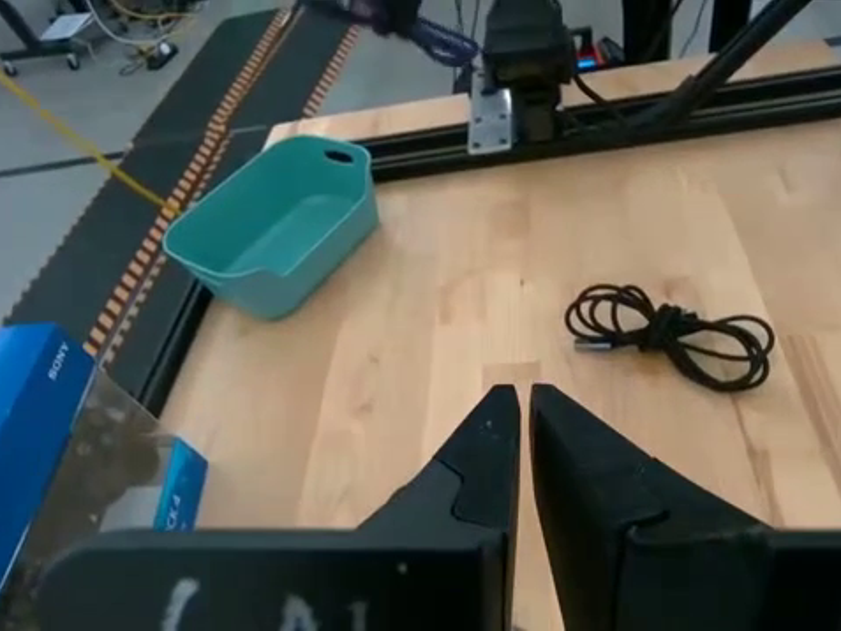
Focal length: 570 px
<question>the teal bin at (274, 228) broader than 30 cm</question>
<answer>No</answer>
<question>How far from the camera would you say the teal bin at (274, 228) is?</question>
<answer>Maybe 0.657 m.</answer>
